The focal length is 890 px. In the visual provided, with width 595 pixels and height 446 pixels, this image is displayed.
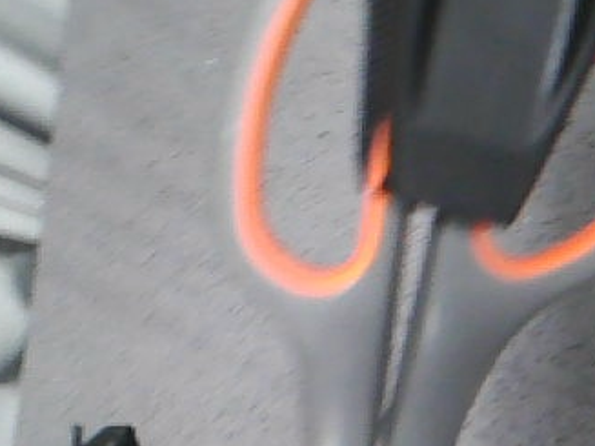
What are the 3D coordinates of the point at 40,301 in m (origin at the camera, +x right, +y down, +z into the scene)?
(-0.173, 0.054, 0.635)

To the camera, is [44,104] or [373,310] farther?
[44,104]

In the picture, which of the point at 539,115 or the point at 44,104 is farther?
the point at 44,104

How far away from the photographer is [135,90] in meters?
0.657

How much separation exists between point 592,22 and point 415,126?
3.1 cm

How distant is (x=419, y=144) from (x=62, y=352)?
0.501m

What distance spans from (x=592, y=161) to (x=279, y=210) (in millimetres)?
190

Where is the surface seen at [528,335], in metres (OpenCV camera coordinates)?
(0.106, 0.052, 0.403)

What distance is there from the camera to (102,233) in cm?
62.1

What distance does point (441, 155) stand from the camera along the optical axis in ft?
0.461

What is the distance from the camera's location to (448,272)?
14.5cm

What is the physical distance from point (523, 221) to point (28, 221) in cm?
39.4

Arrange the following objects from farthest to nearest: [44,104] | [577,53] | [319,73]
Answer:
[44,104], [319,73], [577,53]

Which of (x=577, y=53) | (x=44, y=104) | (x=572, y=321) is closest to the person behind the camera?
(x=577, y=53)

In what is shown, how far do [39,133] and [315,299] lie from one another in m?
0.625

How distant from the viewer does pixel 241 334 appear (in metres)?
0.512

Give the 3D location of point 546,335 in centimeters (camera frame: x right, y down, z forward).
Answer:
(11.3, 5.1, 39.7)

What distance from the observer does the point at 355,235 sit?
487 millimetres

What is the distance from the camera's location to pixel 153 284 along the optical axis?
57.2 cm

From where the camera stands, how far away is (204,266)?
0.551 m

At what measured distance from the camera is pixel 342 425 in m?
0.151

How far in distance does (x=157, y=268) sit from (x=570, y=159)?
273 mm

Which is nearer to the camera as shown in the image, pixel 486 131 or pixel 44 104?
pixel 486 131
